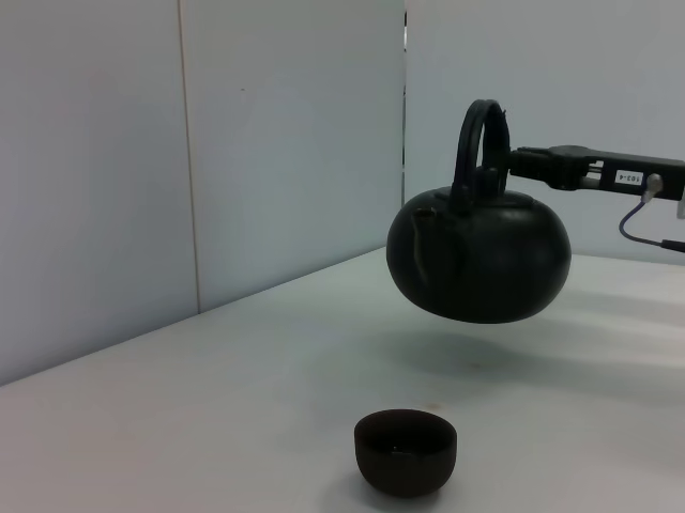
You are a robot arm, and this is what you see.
- The point at (465, 369) to the point at (683, 104), how far (centimeters)? Answer in JSON.
- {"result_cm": 47.6}
- Quick check: how far is the point at (63, 114) from the point at (221, 358) (centimeters)? Answer in JSON.
- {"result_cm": 21.9}
- I need to know which of the point at (436, 326) and the point at (465, 369) is farther from the camera. Answer in JSON.
- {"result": "point at (436, 326)"}
